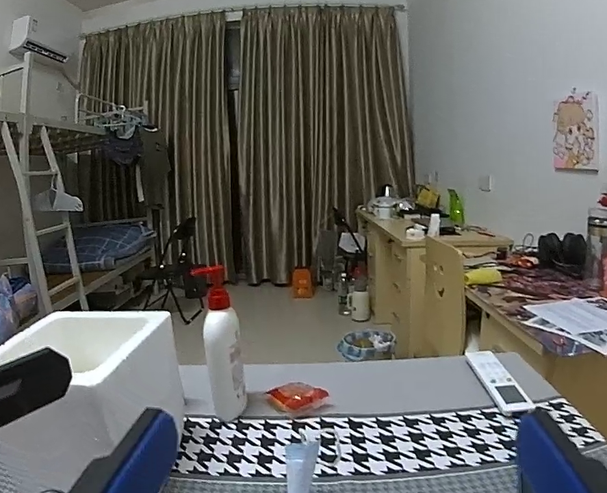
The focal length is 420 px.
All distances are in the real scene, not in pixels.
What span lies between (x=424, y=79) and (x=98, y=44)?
3339 millimetres

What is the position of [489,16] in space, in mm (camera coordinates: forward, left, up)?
(1968, -1006, 1346)

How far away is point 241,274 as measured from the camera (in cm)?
424.9

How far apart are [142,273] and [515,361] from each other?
125.83 inches

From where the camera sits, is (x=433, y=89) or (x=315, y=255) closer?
(x=433, y=89)

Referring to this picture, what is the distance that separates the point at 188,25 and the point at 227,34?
41.6cm

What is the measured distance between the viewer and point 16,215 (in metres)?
2.93

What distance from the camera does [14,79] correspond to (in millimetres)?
2736

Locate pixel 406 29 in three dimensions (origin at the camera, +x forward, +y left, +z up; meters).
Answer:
(3.759, -0.969, 2.225)

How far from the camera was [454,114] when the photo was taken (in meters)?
2.73

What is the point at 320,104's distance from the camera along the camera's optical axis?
385.2cm

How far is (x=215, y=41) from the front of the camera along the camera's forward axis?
3757 millimetres

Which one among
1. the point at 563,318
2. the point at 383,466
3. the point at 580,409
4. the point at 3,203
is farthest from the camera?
the point at 3,203

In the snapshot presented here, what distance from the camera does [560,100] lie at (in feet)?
4.64

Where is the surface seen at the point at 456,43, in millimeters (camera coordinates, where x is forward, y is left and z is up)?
(2537, -1008, 1437)

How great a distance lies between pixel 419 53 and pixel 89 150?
324.5cm

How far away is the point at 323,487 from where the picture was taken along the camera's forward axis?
380 millimetres

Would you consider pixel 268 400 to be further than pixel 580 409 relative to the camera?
No

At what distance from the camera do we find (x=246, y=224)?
4.01 metres

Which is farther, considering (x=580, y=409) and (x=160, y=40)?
(x=160, y=40)

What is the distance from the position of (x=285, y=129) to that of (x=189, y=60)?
1219mm

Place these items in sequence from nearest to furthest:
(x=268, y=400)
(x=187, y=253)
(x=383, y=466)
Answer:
1. (x=383, y=466)
2. (x=268, y=400)
3. (x=187, y=253)

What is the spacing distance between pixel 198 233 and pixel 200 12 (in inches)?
89.61
